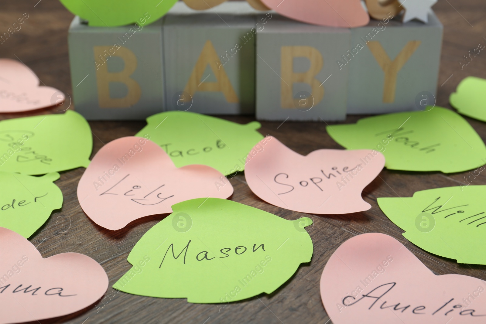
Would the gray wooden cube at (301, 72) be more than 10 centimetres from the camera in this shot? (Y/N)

Y

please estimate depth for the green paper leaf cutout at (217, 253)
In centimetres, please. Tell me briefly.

In camera coordinates, the green paper leaf cutout at (217, 253) has a depth of 27.2 centimetres.

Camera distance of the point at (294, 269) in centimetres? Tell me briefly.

From the viewpoint of this photo, the point at (294, 269) is 26.6 centimetres away.

